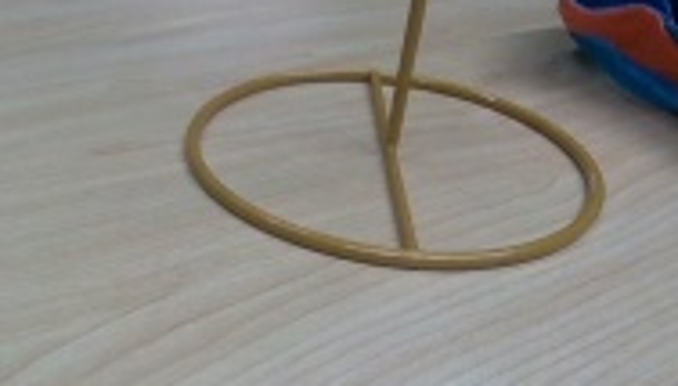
Operator: What's the depth to the surface at [600, 337], in inches? Answer in JSON.
Robot: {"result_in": 9.1}
Operator: How far away does the surface at [405, 326] sit from the point where this was shot, in inches? Answer in JSON.
Robot: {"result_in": 8.8}
Operator: Quick one: the surface at [430, 84] nearer the lens than the surface at [402, 73]? Answer in JSON.
Robot: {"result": false}
